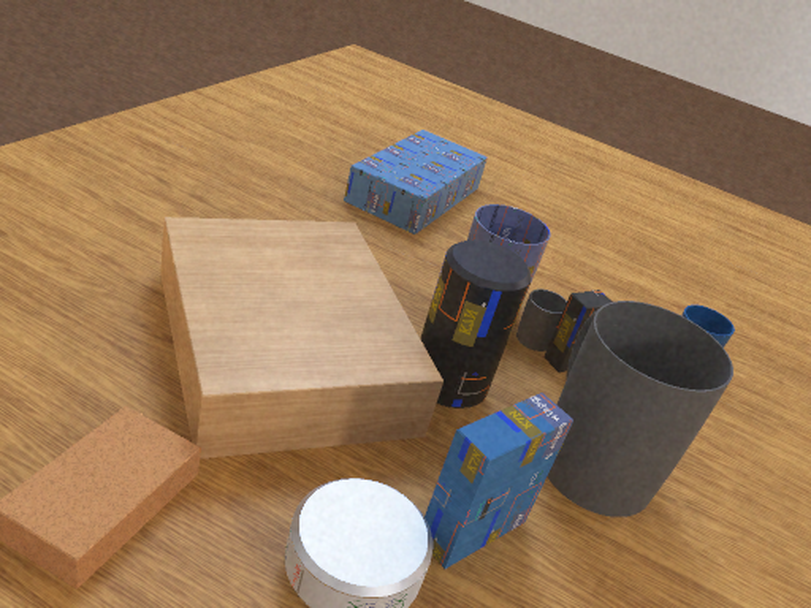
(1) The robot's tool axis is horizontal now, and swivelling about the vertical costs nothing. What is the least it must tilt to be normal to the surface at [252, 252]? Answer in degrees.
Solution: 90 degrees
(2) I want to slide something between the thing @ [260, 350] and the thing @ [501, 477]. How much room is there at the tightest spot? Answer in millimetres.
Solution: 68 mm
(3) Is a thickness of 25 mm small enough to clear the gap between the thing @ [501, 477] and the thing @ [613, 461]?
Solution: Yep
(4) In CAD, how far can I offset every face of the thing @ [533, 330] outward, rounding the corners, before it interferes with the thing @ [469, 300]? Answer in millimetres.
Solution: 71 mm
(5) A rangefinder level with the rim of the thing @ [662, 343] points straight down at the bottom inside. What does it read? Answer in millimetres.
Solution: 121 mm
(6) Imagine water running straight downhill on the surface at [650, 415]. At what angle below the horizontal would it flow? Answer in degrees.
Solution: 89 degrees
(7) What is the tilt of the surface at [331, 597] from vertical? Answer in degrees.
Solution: 1 degree
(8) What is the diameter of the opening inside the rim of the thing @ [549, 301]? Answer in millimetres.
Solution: 35 mm
